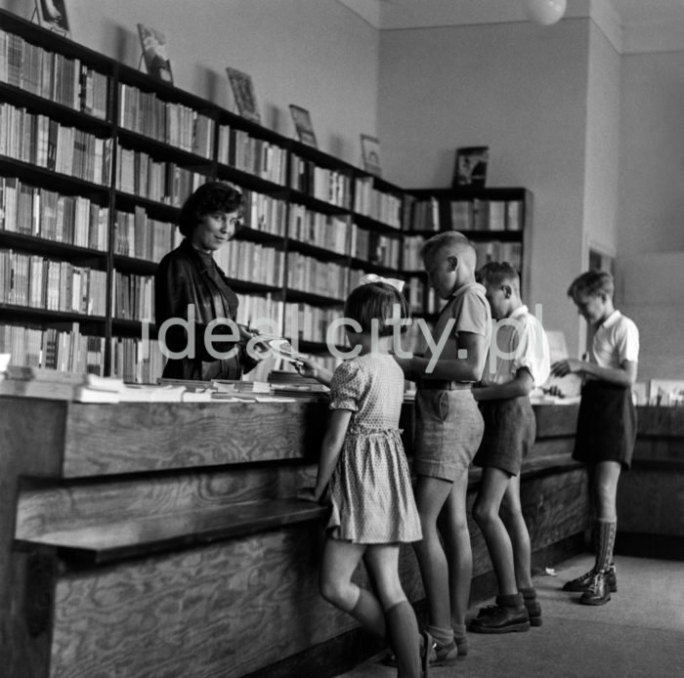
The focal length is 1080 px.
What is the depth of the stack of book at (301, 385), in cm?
343.8
